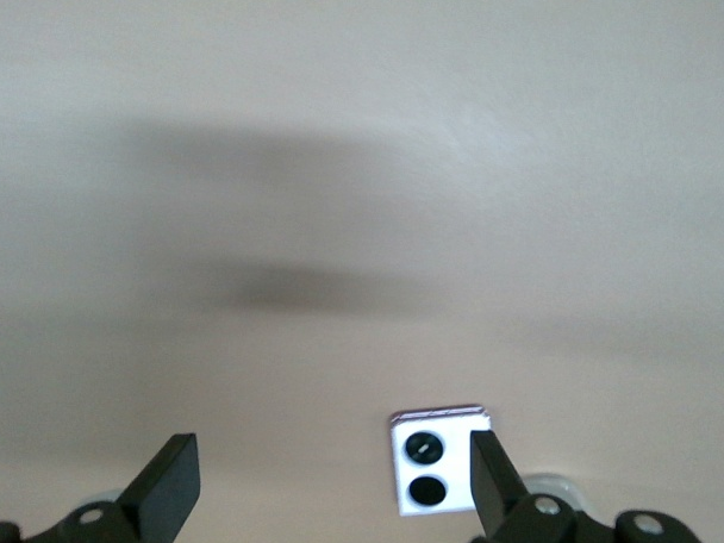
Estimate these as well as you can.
Please give distance of the spot at pixel (631, 231) from the phone at (454, 465). Answer in centimetres. Digits only.

22.0

Tell me how far into the scene the phone at (454, 465) sits, measured from the camera. Answer in centimetres. Digits only.

35.9

How far does the spot at pixel (674, 168) lie from the point of view of this shot? Answer in centimetres. Digits only.

31.7

The spot at pixel (435, 262) is how far from the spot at pixel (20, 126)? Answer in centimetres. Digits only.

30.0

I'm wondering how far the spot at pixel (674, 168) is from the spot at pixel (16, 217). Answer in centimetres. Digits only.

46.5

What distance separates the spot at pixel (16, 217) from the camera? Answer in centimetres. Digits only.

32.6

Estimate the camera's range to the spot at pixel (20, 126). Answer in centimetres. Digits only.

31.1

